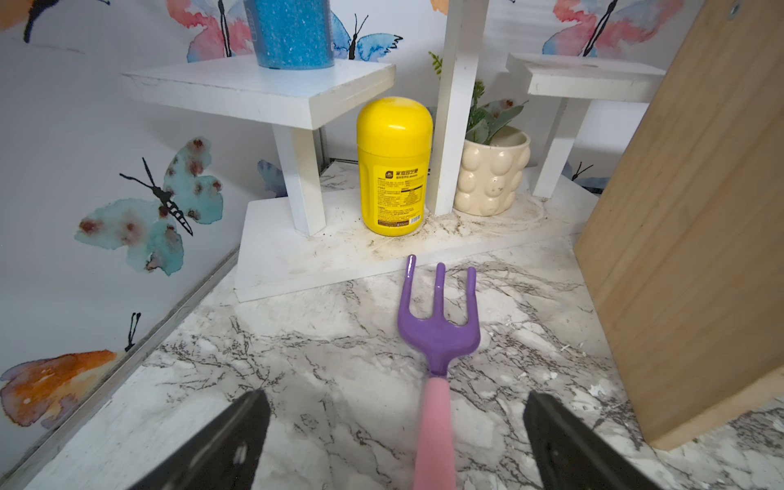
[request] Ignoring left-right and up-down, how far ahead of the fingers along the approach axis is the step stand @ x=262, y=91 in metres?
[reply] 0.124 meters along the approach axis.
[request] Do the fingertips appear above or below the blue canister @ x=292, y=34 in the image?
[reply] In the image, the fingertips are below the blue canister @ x=292, y=34.
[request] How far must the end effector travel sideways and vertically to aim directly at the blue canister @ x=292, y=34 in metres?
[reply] 0.077 meters to the left and 0.130 meters up to line up with the blue canister @ x=292, y=34.
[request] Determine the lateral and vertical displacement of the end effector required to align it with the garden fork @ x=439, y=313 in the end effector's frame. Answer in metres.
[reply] Aligning the claw with the garden fork @ x=439, y=313 in the gripper's frame takes 0.039 meters to the right and 0.069 meters down.
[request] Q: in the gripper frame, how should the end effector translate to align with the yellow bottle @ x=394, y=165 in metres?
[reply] Go 0.001 meters to the left and 0.039 meters up.
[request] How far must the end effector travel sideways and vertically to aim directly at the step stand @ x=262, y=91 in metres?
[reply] 0.079 meters to the left and 0.093 meters up to line up with the step stand @ x=262, y=91.
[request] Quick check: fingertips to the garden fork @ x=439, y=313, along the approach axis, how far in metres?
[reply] 0.131 meters from the fingertips.
